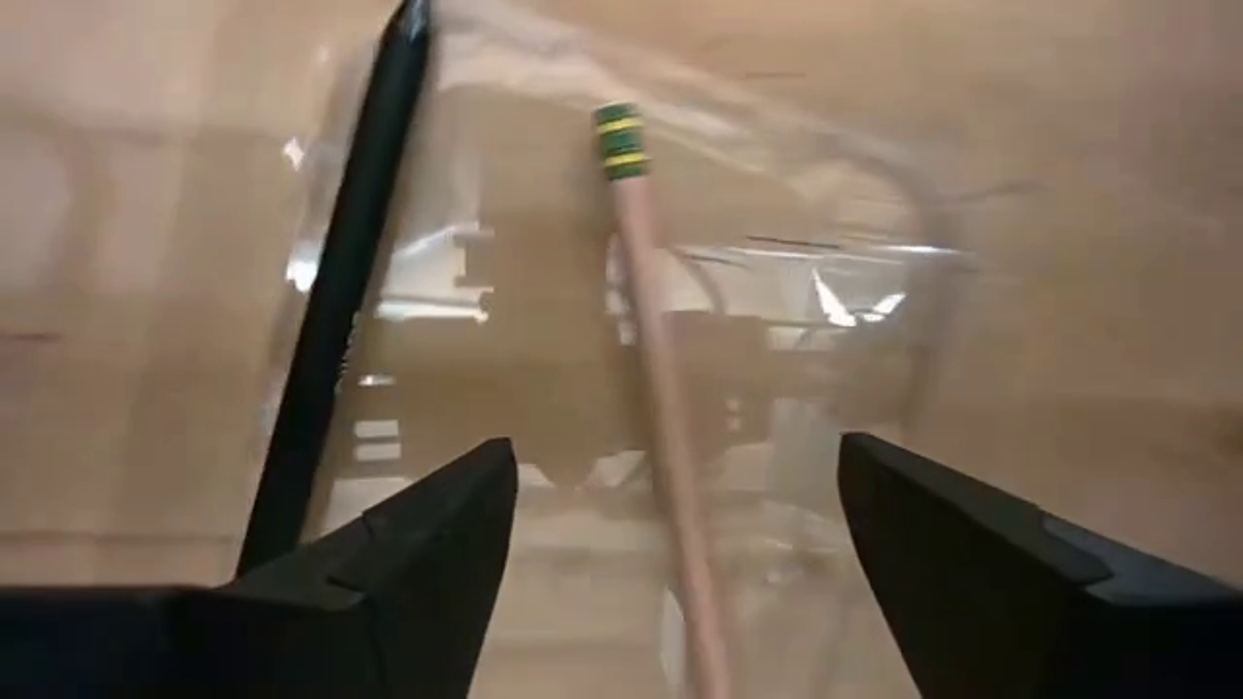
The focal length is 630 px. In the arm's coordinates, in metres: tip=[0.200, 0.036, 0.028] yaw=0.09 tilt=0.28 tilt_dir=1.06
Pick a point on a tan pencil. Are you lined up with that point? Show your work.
Tan pencil: at (671, 430)
Going straight down, the gripper lands at: (641, 415)
Error right in the picture ≈ 0.007 m
Error up in the picture ≈ -0.004 m
Picture right, in the arm's axes = (cos(yaw), sin(yaw)) = (cos(0.09), sin(0.09)) = (0.996, 0.090)
Picture up, in the arm's axes = (-sin(yaw), cos(yaw)) = (-0.090, 0.996)
Move = error right * picture right + error up * picture up = 0.007 * (0.996, 0.090) + (-0.004) * (-0.090, 0.996) = (0.007, -0.003) m
Goal = tip + move = (0.200, 0.036) + (0.007, -0.003) = (0.207, 0.033) m
Length of the move = sqrt(0.007^2 + (-0.003)^2) = 0.008 m
Lined up (within 0.02 m)? 0.008 < 0.02, so yes
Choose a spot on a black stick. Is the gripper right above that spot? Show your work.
Black stick: at (340, 311)
Going straight down, the gripper lands at: (641, 415)
Error right in the picture ≈ -0.066 m
Error up in the picture ≈ 0.026 m
Picture right, in the arm's axes = (cos(yaw), sin(yaw)) = (cos(0.09), sin(0.09)) = (0.996, 0.090)
Picture up, in the arm's axes = (-sin(yaw), cos(yaw)) = (-0.090, 0.996)
Move = error right * picture right + error up * picture up = -0.066 * (0.996, 0.090) + 0.026 * (-0.090, 0.996) = (-0.068, 0.020) m
Goal = tip + move = (0.200, 0.036) + (-0.068, 0.020) = (0.132, 0.056) m
Length of the move = sqrt((-0.068)^2 + 0.020^2) = 0.071 m
Lined up (within 0.02 m)? 0.071 >= 0.02, so no
